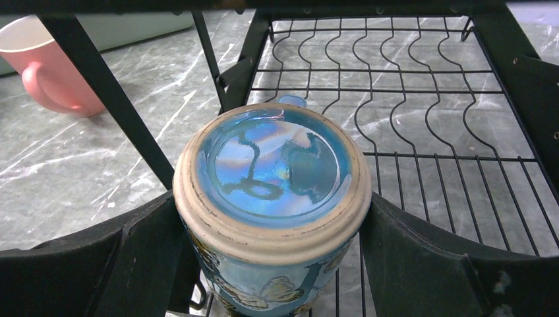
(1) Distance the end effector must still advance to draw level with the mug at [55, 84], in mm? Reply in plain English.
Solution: For the fingertips to be even with the mug at [55, 84], the arm must advance 169 millimeters.
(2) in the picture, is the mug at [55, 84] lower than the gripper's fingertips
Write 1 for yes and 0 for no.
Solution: 0.
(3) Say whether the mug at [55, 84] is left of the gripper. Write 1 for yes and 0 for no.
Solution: 1
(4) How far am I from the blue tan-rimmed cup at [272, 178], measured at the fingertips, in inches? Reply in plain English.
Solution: The gap between the jaw tips and the blue tan-rimmed cup at [272, 178] is about 1.4 inches.
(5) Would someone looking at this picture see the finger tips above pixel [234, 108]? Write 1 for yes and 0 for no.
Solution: 0.
